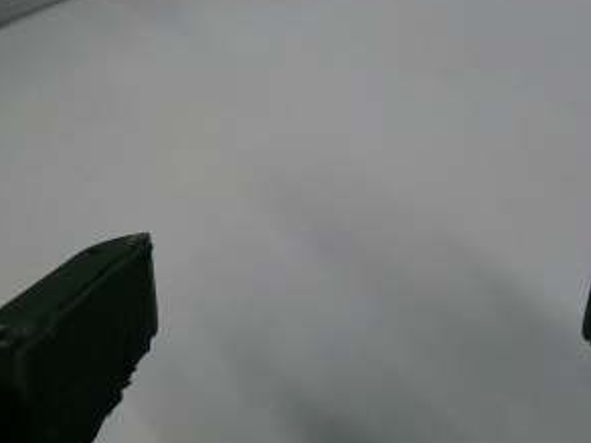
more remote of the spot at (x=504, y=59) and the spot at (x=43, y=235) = spot at (x=504, y=59)
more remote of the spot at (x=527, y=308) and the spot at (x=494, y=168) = spot at (x=494, y=168)
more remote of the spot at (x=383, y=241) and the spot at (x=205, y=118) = spot at (x=205, y=118)
